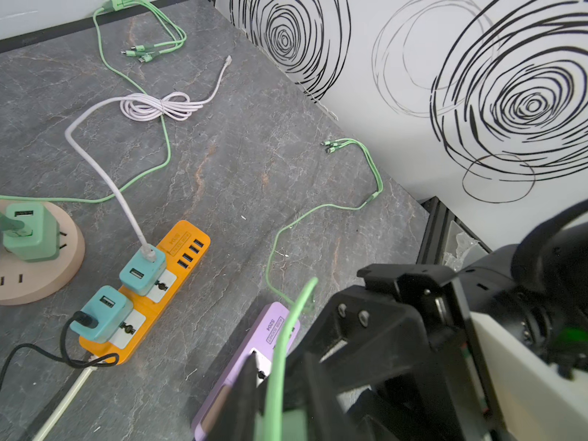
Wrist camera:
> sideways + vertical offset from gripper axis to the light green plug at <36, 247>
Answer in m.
Left by 0.216 metres / down by 0.027 metres
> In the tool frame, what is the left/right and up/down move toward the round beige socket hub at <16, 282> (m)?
Left by 0.251 metres / down by 0.063 metres
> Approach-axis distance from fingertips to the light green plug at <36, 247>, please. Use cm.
12.8 centimetres
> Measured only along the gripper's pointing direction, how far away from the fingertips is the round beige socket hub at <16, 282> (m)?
0.128 metres
